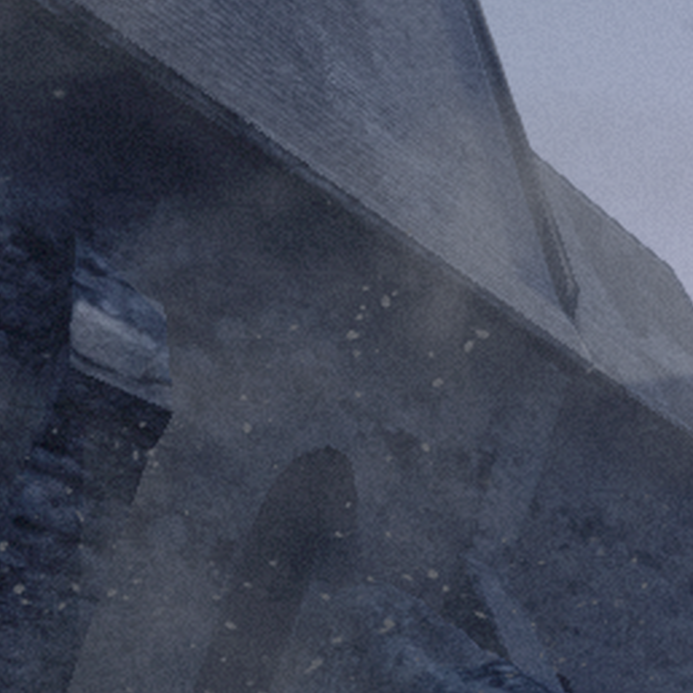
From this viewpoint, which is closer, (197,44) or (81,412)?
(81,412)

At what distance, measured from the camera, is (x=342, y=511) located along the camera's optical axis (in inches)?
295

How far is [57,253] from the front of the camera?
6.00 metres

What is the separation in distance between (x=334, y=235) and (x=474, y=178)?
112 inches

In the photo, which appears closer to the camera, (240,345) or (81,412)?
(81,412)

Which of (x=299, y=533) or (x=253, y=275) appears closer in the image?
(x=253, y=275)

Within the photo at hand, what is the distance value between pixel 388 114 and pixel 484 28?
4.81 metres

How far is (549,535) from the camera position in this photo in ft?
30.0

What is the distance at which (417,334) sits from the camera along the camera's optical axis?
25.5 feet

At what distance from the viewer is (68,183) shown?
19.9 ft

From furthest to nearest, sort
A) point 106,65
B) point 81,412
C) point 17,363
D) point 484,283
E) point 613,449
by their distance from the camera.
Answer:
point 613,449
point 484,283
point 106,65
point 17,363
point 81,412

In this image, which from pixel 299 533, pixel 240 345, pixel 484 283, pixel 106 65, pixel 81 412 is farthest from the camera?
pixel 484 283

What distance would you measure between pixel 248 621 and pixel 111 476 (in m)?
2.60

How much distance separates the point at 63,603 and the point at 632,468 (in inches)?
283

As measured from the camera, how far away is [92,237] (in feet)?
20.2

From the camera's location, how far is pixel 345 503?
7463 mm

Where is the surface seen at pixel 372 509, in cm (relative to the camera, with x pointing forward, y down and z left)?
(739, 144, -22)

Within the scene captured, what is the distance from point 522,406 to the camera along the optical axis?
8.49 meters

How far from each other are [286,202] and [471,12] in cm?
764

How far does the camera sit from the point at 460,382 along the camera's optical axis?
317 inches

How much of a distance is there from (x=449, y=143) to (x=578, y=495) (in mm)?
4092

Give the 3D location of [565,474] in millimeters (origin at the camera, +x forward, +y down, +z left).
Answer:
(9323, 1430, -2383)

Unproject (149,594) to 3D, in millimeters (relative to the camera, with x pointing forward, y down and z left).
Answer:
(6188, 1865, 1477)
